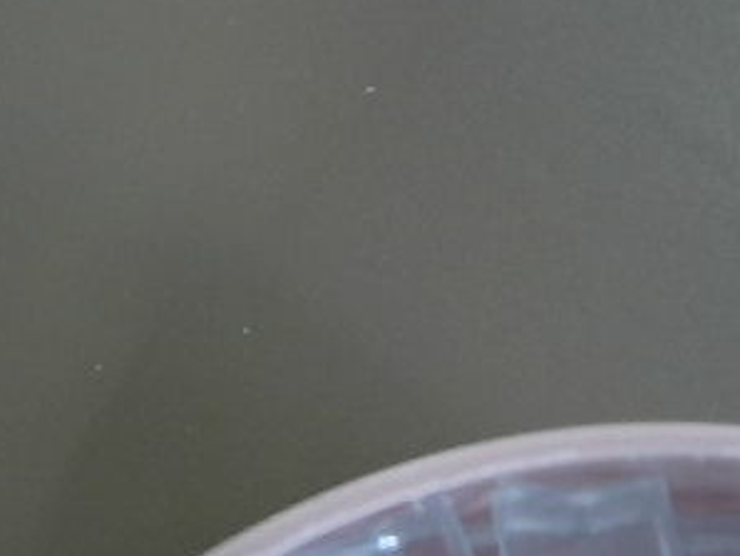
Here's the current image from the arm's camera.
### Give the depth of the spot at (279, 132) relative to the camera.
23.0 centimetres

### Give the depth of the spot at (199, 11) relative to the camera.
23.1 centimetres

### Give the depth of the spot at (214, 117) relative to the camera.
23.0 centimetres

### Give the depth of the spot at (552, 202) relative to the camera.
22.9 centimetres

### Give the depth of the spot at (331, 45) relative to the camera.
23.1 centimetres

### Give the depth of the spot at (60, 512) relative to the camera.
22.3 centimetres

